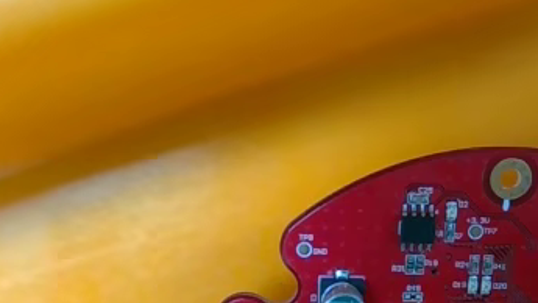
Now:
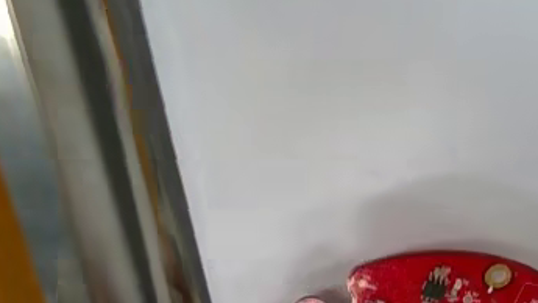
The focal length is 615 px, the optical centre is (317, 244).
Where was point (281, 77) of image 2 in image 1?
out of view
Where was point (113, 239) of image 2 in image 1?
out of view
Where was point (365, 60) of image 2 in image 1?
out of view
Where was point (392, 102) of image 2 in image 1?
out of view
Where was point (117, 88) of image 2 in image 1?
out of view
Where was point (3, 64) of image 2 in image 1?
out of view
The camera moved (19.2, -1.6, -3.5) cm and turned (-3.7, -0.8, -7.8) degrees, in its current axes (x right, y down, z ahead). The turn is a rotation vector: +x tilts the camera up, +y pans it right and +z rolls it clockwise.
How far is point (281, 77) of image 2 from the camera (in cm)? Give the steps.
In image 1: out of view, so can't triangulate
Estimated depth ≈ 14.3 cm
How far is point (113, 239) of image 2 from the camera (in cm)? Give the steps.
In image 1: out of view, so can't triangulate
Estimated depth ≈ 13.3 cm
